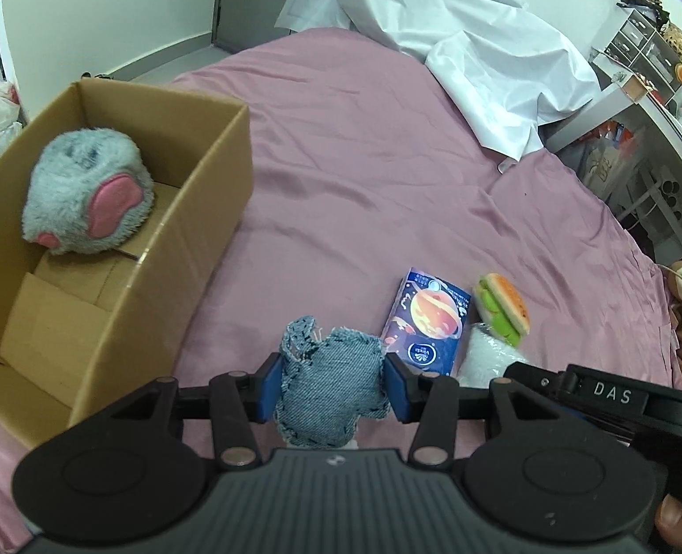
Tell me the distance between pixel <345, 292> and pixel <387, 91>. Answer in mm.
approximately 305 millimeters
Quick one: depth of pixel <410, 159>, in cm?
approximately 32.3 centimeters
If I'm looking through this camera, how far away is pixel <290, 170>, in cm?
approximately 26.2 centimeters
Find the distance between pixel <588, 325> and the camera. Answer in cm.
approximately 27.7 centimeters
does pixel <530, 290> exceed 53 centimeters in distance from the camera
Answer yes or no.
no
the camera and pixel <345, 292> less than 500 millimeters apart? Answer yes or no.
yes
